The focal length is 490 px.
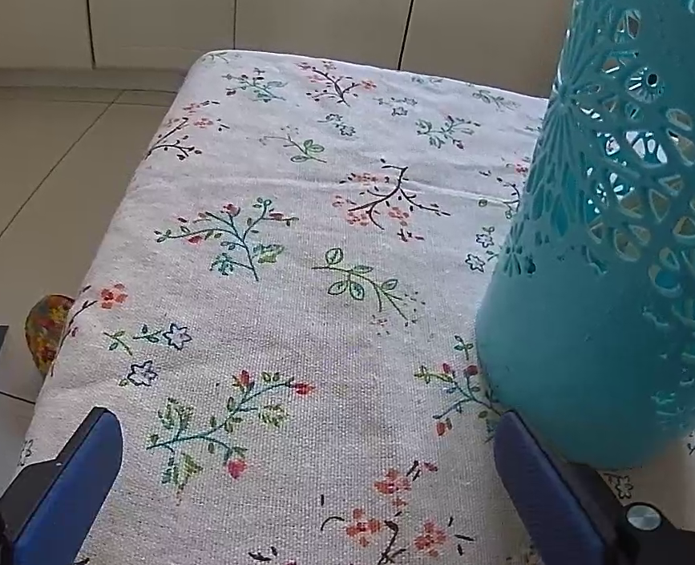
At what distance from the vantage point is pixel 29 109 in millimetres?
991

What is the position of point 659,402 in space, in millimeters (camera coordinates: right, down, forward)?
(87, 33, 114)

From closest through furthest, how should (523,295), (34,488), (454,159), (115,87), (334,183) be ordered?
(34,488) → (523,295) → (334,183) → (454,159) → (115,87)

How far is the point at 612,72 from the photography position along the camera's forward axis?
0.089 metres

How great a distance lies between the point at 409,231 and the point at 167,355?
0.115 m

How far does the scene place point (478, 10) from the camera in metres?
0.883

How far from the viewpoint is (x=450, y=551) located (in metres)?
0.124

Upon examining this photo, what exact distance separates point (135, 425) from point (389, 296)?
4.00 inches

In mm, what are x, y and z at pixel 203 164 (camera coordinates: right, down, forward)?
(-67, -55, 219)

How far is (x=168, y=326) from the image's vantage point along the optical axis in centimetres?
15.8

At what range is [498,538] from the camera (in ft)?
0.420

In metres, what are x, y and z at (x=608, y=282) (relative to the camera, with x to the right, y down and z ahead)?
(0.064, 0.000, 0.108)

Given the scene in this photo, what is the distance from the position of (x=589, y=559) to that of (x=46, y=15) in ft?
4.369

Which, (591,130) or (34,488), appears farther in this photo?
(591,130)

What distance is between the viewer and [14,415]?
51.6 centimetres

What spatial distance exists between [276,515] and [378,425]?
0.043 metres

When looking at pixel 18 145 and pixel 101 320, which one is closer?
pixel 101 320

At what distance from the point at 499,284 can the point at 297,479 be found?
3.56 inches

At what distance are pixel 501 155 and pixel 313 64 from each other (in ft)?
0.460

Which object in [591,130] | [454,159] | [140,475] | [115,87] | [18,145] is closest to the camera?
[591,130]

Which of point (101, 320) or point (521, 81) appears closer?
point (101, 320)

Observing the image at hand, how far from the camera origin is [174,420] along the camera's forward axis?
0.447 ft

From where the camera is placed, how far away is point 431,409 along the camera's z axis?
15.6 cm
